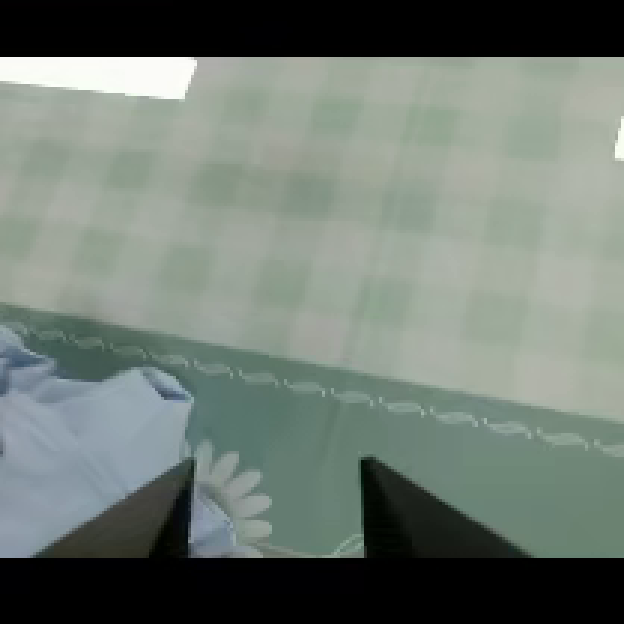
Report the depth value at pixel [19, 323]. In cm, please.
It's roughly 54.9 centimetres from the lens.
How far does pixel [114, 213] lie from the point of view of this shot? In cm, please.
Maybe 57.7 centimetres.
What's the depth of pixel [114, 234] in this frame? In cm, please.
Its depth is about 56.8 centimetres.
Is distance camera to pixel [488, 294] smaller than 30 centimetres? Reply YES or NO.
NO
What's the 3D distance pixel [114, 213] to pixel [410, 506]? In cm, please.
Best guess: 47.8 centimetres.
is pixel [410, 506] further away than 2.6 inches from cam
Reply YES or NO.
YES
